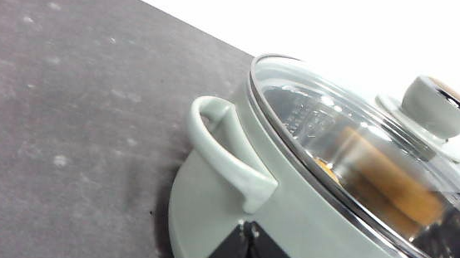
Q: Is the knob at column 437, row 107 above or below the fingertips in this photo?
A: Above
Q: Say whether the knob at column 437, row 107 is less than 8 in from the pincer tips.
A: Yes
